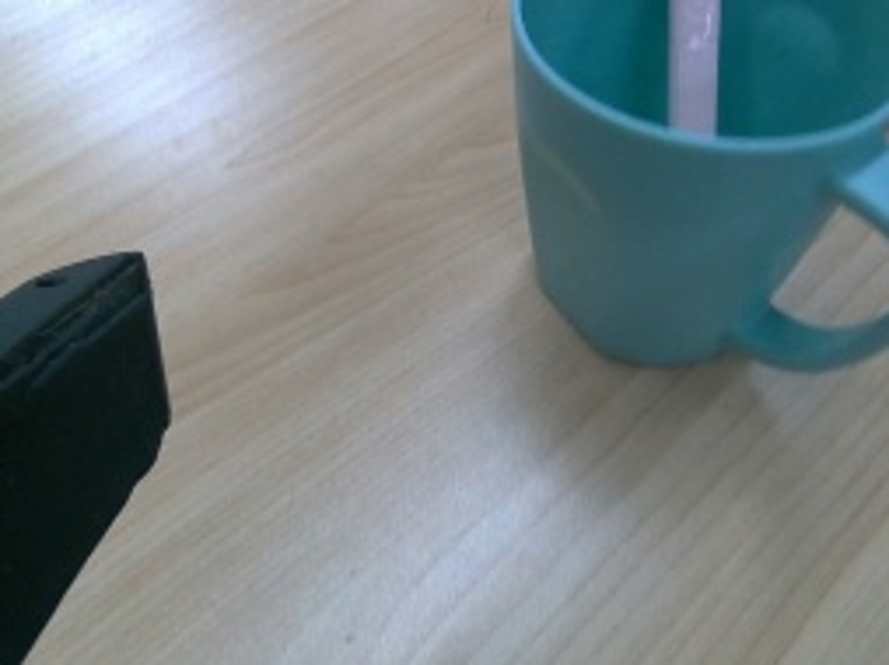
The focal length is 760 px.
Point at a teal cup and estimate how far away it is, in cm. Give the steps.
Position in the image: (677, 215)
Edges: (523, 153), (886, 123)
Span in pixels = sqrt((886 - 523)^2 + (153 - 123)^2) = 364 px
True span ≈ 7.6 cm
Depth = focal length * true span / span in pixels = 760 * 7.6 / 364 = 15.9 cm
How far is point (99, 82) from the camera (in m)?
0.308
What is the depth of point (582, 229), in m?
0.183
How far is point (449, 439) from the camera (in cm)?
21.7
